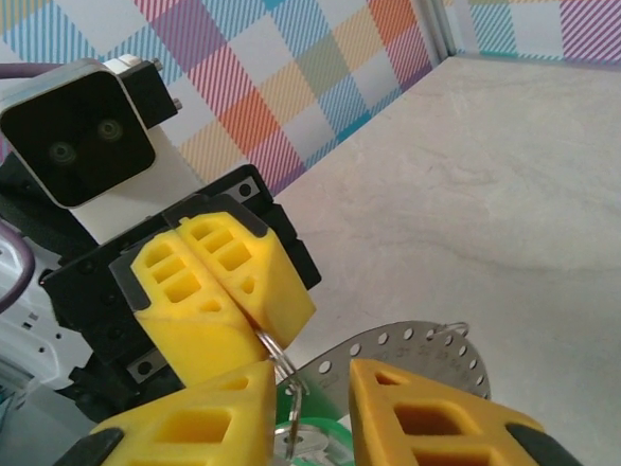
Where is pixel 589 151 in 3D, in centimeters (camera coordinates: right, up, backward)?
(33.0, 9.6, -49.1)

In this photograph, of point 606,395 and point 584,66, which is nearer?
point 606,395

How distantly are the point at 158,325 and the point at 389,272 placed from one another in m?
0.417

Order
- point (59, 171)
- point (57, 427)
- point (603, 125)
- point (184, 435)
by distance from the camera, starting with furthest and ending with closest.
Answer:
point (57, 427), point (603, 125), point (59, 171), point (184, 435)

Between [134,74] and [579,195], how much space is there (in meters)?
0.472

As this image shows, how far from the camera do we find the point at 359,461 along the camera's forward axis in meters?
0.080

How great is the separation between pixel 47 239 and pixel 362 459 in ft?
0.729

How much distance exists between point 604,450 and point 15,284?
0.432 metres

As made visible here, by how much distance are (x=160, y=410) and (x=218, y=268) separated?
0.211 feet

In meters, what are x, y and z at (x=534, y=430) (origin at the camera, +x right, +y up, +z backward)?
(0.034, -0.030, -0.063)

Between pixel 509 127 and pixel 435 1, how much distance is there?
0.359m

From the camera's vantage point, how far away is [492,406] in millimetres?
70

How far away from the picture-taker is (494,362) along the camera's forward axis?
380 mm

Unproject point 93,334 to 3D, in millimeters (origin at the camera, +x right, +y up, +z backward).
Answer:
(-87, -41, -166)

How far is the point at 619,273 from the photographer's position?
38.1cm

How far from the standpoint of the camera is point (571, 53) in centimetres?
64.2

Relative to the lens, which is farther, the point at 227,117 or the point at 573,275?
the point at 227,117

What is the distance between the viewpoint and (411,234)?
53.6 centimetres

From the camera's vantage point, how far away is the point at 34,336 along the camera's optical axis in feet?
1.286

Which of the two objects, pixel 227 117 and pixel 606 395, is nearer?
pixel 606 395

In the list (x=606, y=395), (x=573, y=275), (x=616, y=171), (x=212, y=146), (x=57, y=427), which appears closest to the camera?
(x=606, y=395)

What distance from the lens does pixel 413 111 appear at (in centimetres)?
73.6

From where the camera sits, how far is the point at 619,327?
35.1cm
